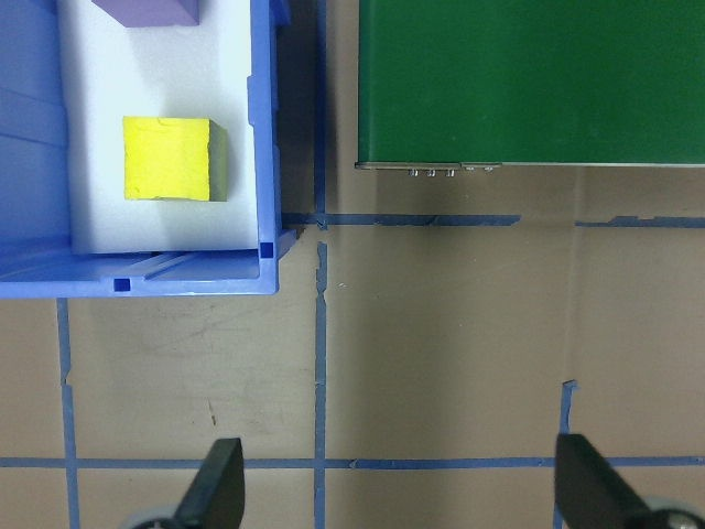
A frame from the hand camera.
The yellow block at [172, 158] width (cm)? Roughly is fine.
7
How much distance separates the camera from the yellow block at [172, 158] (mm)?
382
